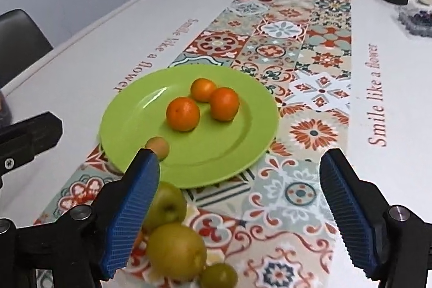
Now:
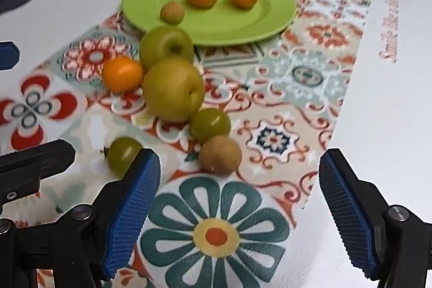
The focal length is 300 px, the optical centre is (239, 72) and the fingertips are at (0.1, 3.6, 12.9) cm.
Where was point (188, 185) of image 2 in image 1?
out of view
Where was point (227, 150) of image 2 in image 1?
out of view
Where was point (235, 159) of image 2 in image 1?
out of view
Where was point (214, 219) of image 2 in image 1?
out of view
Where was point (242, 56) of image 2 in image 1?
[233, 185]
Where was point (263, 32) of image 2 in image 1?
[250, 158]
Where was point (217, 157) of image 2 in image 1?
out of view
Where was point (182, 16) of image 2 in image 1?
[167, 150]
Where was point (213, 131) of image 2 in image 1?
[223, 286]
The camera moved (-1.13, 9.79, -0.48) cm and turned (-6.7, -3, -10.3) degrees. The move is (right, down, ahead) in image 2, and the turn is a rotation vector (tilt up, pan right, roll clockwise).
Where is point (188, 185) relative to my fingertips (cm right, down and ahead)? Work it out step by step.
Match in image 1: out of view, so can't triangulate
Depth by eye ≈ 19.9 cm
Right of the camera ≈ -3.6 cm
Down from the camera ≈ 8.0 cm
Offset = (right, down, depth) − fingertips = (-3.6, 8.0, 19.9) − (0.1, 3.6, 12.9) = (-3.7, 4.4, 7.0) cm
Is that point where the fingertips would close? no
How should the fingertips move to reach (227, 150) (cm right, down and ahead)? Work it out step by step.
Match in image 1: out of view, so can't triangulate
Depth by eye ≈ 19.5 cm
Right of the camera = (x − centre x) × depth / focal length = (227 − 239) × 19.5 / 300 = -0.8 cm
Down from the camera = (y − centre y) × depth / focal length = (150 − 72) × 19.5 / 300 = 5.1 cm
Offset = (right, down, depth) − fingertips = (-0.8, 5.1, 19.5) − (0.1, 3.6, 12.9) = (-0.9, 1.5, 6.6) cm
Is that point where the fingertips would close? no
